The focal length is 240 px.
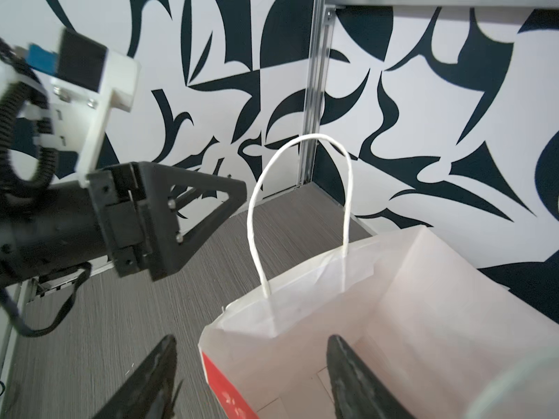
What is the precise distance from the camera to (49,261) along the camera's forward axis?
137mm

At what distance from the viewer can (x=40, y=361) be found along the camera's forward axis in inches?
13.51

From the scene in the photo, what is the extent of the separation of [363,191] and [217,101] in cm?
39.4

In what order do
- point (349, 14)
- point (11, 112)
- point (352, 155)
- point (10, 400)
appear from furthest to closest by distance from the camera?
point (352, 155) > point (349, 14) > point (10, 400) > point (11, 112)

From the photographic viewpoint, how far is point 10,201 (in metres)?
0.12

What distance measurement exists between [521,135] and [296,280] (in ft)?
1.22

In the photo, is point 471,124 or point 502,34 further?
point 471,124

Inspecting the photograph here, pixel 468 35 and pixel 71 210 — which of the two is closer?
pixel 71 210

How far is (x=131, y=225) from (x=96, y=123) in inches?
2.79

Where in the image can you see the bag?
(404,301)

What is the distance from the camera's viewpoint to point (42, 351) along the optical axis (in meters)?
0.35

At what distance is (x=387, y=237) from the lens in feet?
0.72

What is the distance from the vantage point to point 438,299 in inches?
9.78

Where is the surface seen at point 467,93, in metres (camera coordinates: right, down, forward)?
(0.270, -0.159, 0.377)

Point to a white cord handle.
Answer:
(298, 140)

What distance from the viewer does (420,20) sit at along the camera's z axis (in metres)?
0.39

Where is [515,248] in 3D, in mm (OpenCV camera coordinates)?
(348, 55, 393)

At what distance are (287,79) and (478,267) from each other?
0.51 meters

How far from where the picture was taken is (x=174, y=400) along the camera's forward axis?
1.062 feet
